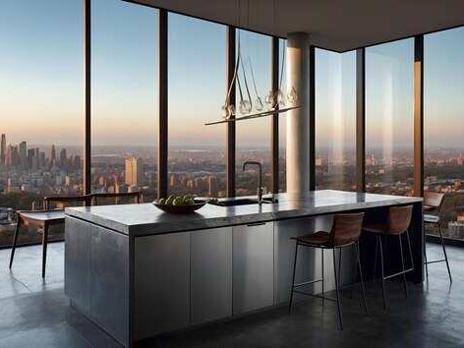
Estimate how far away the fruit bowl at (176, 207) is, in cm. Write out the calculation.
Endpoints: (153, 204), (205, 204)
True size ≈ 38.6 cm
Apparent size = 205 − 153 = 52 px
Focal length ≈ 460 px
Distance from the camera = focal length × true size / apparent size = 460 × 38.6 / 52 = 341.5 cm
